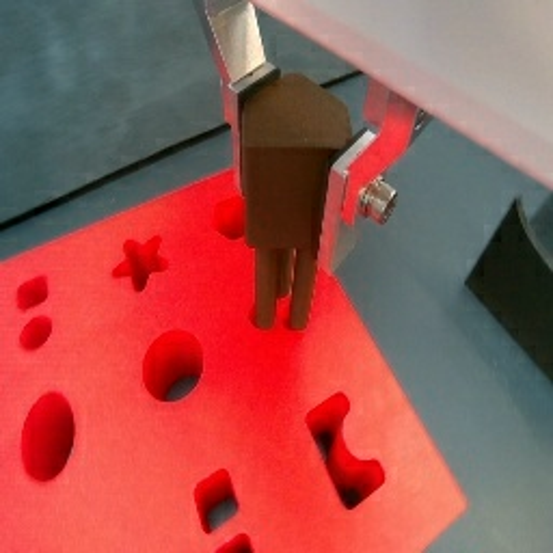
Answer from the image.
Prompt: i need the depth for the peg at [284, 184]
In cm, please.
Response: 12.6 cm

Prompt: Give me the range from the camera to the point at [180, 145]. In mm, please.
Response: 366 mm

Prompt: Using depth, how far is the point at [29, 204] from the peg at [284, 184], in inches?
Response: 11.6 in

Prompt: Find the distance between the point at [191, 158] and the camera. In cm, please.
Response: 35.6 cm

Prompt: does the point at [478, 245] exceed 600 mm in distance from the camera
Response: nope

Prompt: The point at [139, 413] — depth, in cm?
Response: 18.2 cm

